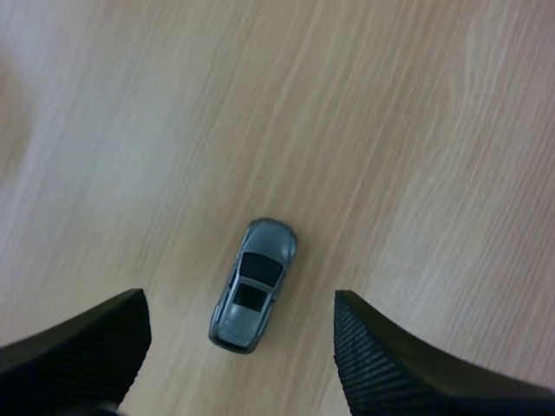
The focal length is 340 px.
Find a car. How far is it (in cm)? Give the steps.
Pixel: (244, 308)
Edge pixels: (227, 349), (279, 221)
Size in the image = √((279 - 227)² + (349 - 221)²) = 138 px
Physical size ≈ 6.8 cm
Distance from the camera = focal length × physical size / size in the image = 340 × 6.8 / 138 = 16.8 cm
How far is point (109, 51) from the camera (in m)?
0.18
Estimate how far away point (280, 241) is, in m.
0.16
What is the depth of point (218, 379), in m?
0.18
